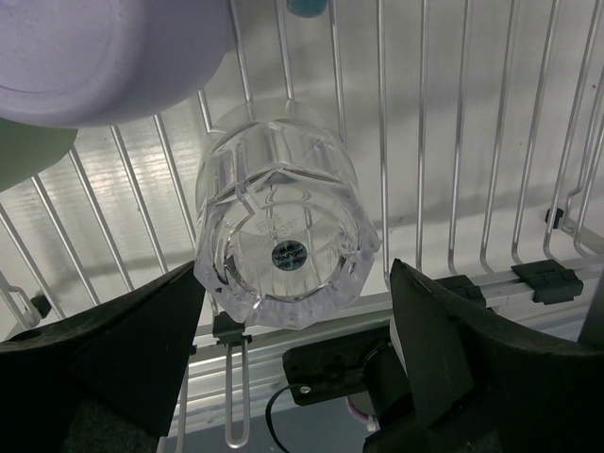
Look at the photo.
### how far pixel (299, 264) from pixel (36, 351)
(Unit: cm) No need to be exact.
about 9 cm

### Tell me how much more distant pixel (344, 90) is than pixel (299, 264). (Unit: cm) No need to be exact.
about 9 cm

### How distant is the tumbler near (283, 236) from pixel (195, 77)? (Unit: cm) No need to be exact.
about 6 cm

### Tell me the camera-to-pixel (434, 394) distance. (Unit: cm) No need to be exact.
about 10 cm

